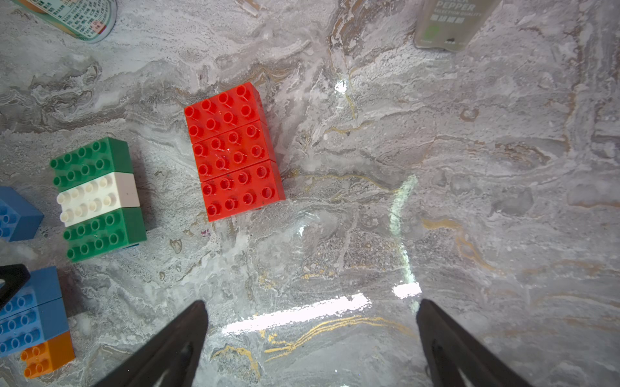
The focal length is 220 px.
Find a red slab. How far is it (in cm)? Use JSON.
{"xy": [248, 188], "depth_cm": 17.8}
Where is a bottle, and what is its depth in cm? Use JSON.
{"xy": [85, 18], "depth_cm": 22.8}
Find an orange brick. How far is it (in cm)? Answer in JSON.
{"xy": [55, 352], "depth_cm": 21.4}
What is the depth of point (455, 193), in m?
0.19
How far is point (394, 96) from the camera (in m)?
0.20
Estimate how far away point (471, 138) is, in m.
0.19
